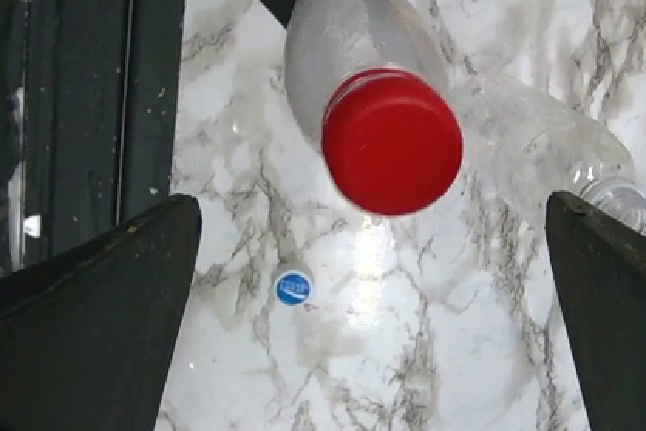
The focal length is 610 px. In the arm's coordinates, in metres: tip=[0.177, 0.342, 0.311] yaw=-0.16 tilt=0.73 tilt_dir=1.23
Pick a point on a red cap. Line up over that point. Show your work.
Red cap: pixel (393, 138)
Spot straight below the gripper: (370, 205)
Offset right in the picture ≈ 0.004 m
Offset up in the picture ≈ 0.018 m
Picture right, in the arm's axes = (cos(yaw), sin(yaw)) = (cos(-0.16), sin(-0.16)) = (0.987, -0.159)
Picture up, in the arm's axes = (-sin(yaw), cos(yaw)) = (0.159, 0.987)
Move = offset right · picture right + offset up · picture up = 0.004 · (0.987, -0.159) + 0.018 · (0.159, 0.987) = (0.007, 0.017) m
Target = tip + move = (0.177, 0.342) + (0.007, 0.017) = (0.184, 0.359) m
Length of the move = √(0.007² + 0.017²) = 0.018 m
Lined up before moving (within 0.02 m)? 0.018 < 0.02, so yes
